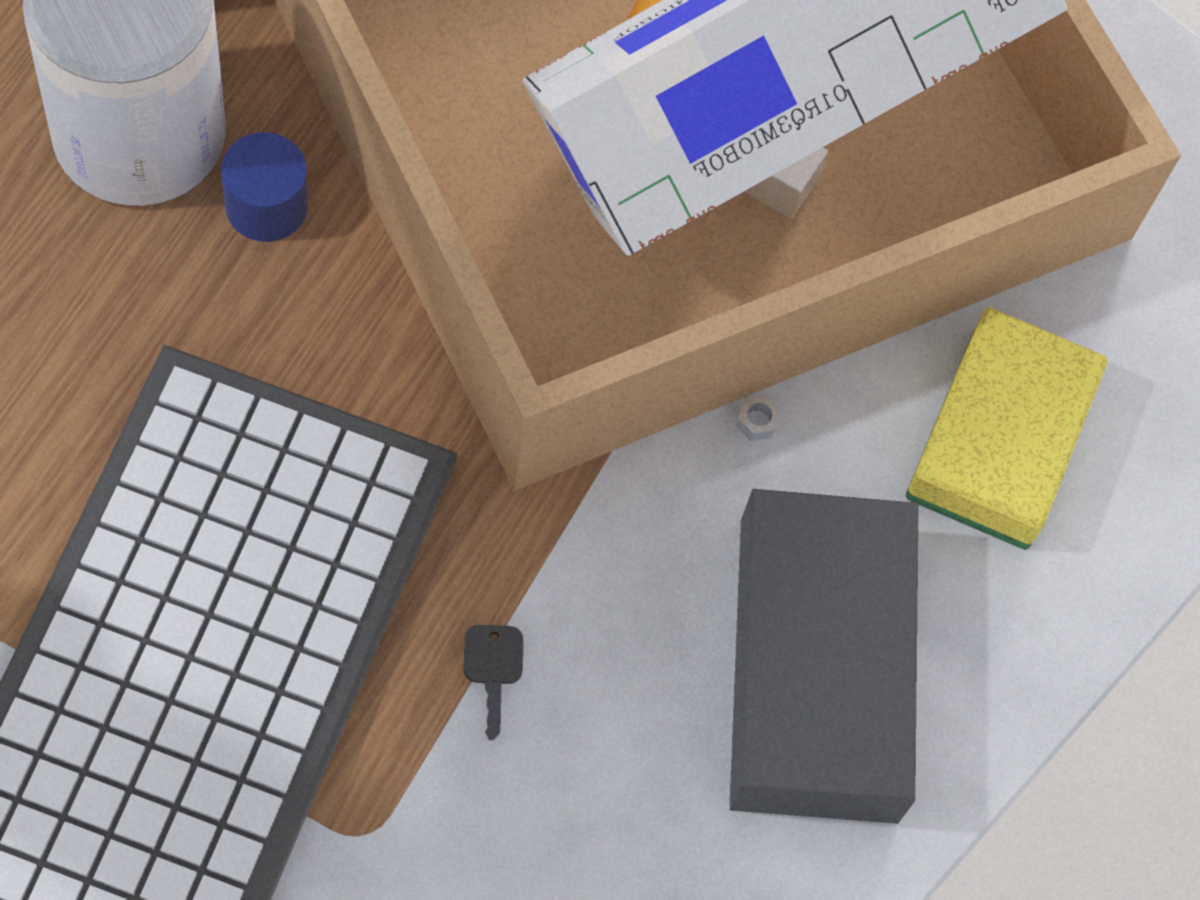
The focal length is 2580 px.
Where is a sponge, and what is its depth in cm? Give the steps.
Pixel: (1007, 428)
Edges: (968, 525), (1048, 332)
Apparent size = √((1048 - 968)² + (525 - 332)²) = 209 px
Actual size ≈ 9.0 cm
Distance from the camera = focal length · actual size / apparent size = 2580 · 9.0 / 209 = 111.1 cm
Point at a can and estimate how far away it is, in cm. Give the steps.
Pixel: (130, 93)
Edges: (44, 107), (221, 89)
Apparent size = √((221 - 44)² + (107 - 89)²) = 178 px
Actual size ≈ 7.2 cm
Distance from the camera = focal length · actual size / apparent size = 2580 · 7.2 / 178 = 104.4 cm
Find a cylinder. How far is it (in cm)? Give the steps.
Pixel: (265, 186)
Edges: (260, 133), (269, 241)
Apparent size = √((269 - 260)² + (241 - 133)²) = 108 px
Actual size ≈ 4.6 cm
Distance from the camera = focal length · actual size / apparent size = 2580 · 4.6 / 108 = 109.9 cm
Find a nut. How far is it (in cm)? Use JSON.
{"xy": [766, 409], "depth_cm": 108.6}
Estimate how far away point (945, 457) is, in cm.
106.0
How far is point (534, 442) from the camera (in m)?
1.027
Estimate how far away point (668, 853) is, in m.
1.013
